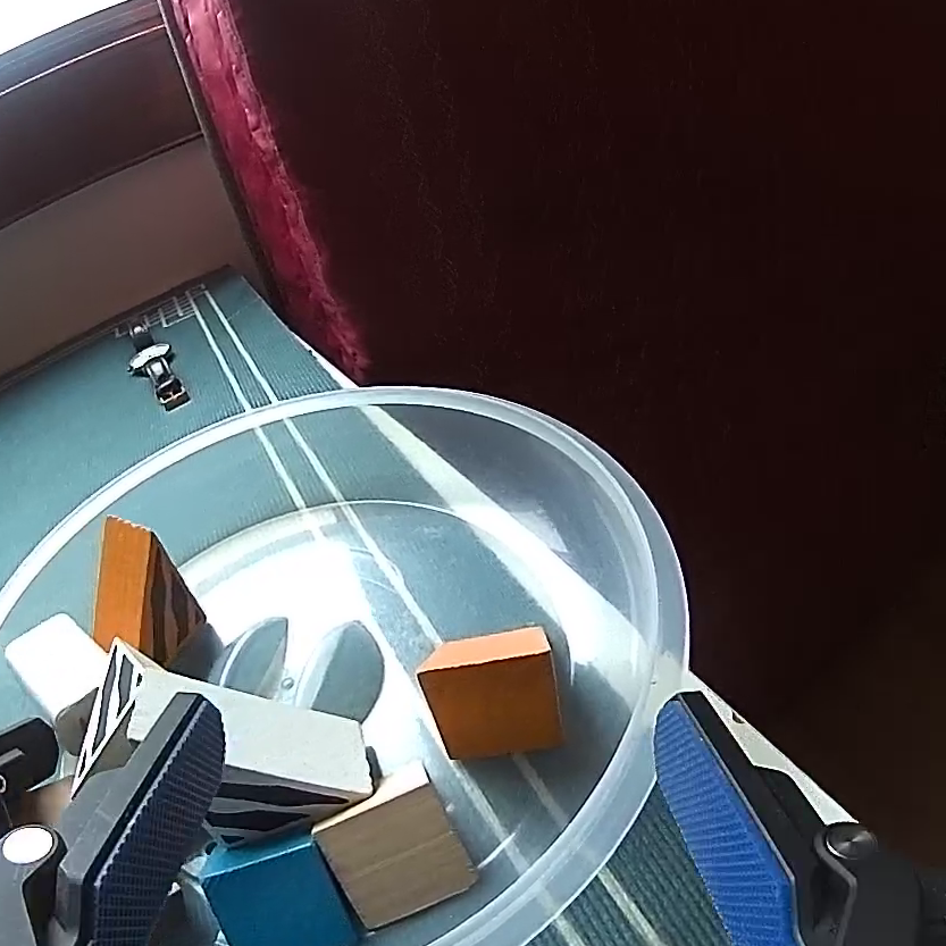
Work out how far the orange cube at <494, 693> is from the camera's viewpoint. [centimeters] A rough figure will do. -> 16 cm.
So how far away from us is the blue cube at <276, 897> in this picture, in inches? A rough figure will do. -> 5 in.
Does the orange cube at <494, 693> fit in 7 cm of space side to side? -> Yes.
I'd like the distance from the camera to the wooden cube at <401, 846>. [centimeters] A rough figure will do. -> 15 cm.
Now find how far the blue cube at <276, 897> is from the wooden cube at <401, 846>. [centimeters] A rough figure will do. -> 3 cm.
